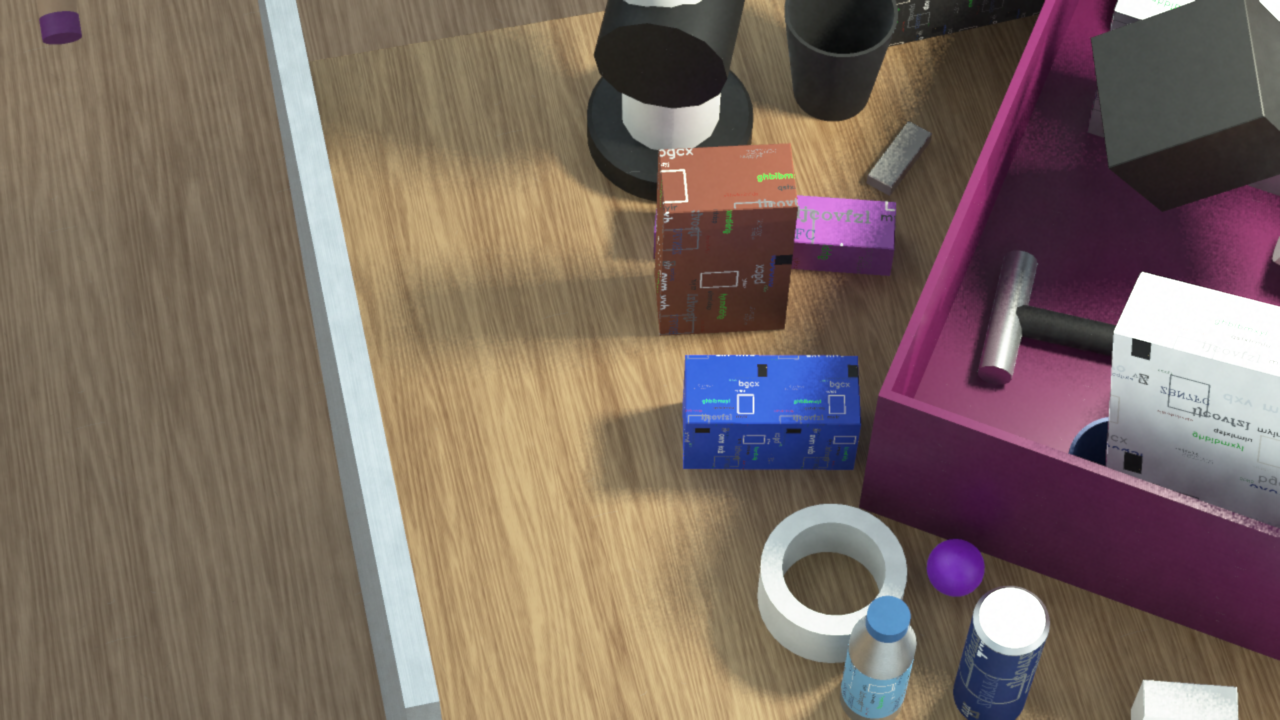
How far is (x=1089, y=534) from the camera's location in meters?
1.974

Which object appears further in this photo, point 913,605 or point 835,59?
point 835,59

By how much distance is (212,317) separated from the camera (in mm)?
3085

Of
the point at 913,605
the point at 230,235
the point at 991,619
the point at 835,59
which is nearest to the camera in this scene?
the point at 991,619

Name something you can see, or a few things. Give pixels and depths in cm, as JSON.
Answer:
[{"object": "box", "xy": [770, 412], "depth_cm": 203.6}, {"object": "can", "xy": [1001, 654], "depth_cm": 187.5}]

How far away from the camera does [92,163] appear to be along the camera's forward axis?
3.192 meters

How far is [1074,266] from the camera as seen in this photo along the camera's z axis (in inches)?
86.15

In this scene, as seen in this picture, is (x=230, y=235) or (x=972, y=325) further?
(x=230, y=235)

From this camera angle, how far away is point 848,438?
2.051 m

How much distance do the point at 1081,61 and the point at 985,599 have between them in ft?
1.951

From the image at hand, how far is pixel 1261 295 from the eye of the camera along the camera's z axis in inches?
85.68

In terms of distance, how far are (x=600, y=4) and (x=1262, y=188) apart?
49.70 inches

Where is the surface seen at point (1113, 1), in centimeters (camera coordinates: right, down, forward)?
(40.4, -30.6, 232.7)

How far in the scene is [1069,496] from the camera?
1.942 meters

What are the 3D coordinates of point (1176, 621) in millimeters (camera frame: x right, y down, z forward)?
(399, 194, 2029)

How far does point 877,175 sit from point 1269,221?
31.9 centimetres

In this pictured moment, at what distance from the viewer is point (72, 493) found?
2.968 m

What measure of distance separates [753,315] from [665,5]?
0.258 meters
